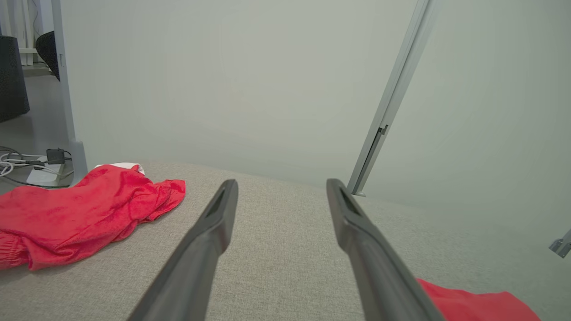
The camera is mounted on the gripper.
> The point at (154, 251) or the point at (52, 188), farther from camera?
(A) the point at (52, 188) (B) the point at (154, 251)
(A) the point at (52, 188)
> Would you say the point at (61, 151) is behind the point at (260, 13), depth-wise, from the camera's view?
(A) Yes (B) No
(A) Yes
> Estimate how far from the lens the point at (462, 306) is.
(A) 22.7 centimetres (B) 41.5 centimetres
(A) 22.7 centimetres
